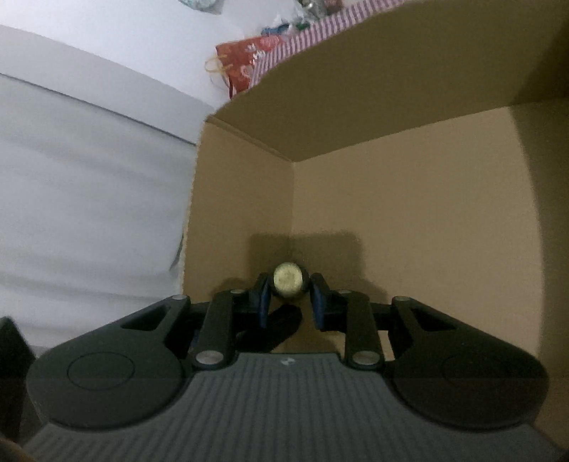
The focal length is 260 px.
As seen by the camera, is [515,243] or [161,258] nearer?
[515,243]

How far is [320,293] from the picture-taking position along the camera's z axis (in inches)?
4.35

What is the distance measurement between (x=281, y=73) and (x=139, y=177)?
1101 mm

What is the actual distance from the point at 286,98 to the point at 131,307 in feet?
3.935

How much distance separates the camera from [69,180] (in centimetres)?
82.0

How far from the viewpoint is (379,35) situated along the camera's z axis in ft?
0.495

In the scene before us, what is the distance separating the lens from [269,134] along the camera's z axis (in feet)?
0.957

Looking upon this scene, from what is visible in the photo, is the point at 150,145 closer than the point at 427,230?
No

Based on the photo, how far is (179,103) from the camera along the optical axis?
3.113 feet

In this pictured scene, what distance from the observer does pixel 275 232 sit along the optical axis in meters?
0.303

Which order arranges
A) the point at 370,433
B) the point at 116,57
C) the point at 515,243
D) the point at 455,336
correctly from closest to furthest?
the point at 370,433, the point at 455,336, the point at 515,243, the point at 116,57

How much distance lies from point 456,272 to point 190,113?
1.120 metres

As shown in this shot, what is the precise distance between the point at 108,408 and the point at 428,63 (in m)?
0.249

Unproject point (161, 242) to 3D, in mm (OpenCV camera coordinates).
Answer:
(-617, 107, 1180)

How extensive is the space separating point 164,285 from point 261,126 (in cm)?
116.3

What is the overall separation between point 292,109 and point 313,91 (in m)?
0.033

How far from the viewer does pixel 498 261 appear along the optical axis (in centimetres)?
16.0

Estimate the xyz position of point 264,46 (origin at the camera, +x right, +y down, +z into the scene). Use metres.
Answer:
(-0.106, -0.698, 0.907)

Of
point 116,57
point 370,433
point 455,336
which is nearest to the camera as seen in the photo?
point 370,433

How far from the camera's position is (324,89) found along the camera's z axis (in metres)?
0.215

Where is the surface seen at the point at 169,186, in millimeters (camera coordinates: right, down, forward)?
(-580, -165, 1191)

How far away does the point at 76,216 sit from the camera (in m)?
0.851

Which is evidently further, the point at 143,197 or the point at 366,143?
the point at 143,197
